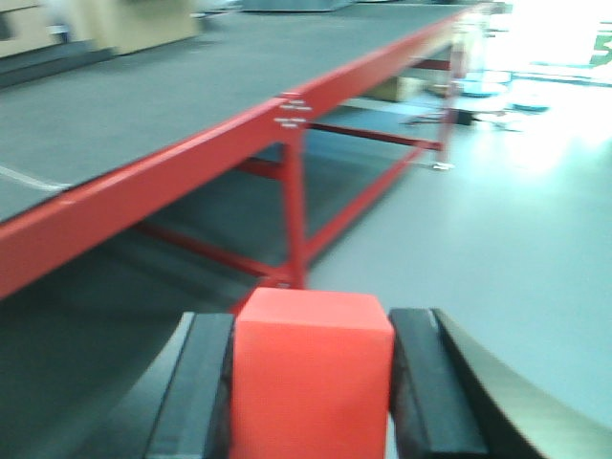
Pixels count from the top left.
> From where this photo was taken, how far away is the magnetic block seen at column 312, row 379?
0.11 m
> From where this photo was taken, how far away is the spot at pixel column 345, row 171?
2.54 m
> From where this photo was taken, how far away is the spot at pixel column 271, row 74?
1.41 m
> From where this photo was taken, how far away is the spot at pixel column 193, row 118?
1.09 m
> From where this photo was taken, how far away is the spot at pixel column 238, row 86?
1.31 m
